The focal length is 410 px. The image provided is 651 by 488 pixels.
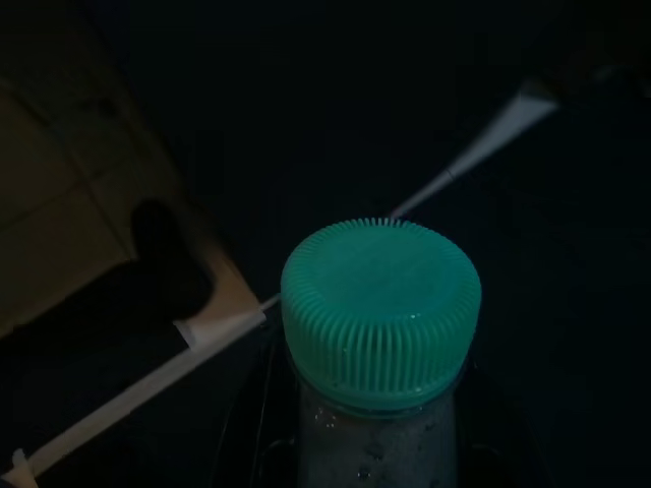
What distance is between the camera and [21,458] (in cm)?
47.8

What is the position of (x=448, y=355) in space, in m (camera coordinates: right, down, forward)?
(0.019, 0.018, 0.065)

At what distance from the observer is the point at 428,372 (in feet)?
0.208

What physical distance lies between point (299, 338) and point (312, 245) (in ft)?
0.059

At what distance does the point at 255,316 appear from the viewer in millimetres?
552

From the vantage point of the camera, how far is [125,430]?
493mm

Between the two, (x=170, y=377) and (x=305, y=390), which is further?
(x=170, y=377)

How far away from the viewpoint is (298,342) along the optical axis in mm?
66

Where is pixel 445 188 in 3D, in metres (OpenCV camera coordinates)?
(0.172, -0.072, 0.591)

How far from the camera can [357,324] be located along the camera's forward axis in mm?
62

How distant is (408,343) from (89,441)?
1.850ft

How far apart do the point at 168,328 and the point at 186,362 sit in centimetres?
5.2

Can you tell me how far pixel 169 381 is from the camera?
516mm

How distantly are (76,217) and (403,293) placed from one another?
65.2cm

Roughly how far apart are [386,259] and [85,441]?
1.838 feet

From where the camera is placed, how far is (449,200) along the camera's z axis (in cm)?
58.5

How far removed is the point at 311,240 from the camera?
0.255ft

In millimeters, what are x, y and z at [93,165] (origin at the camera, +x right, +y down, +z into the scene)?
(-351, -111, 623)

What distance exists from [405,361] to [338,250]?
0.023 metres

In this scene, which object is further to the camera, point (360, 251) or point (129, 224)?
point (129, 224)

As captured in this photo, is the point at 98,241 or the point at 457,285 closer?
the point at 457,285
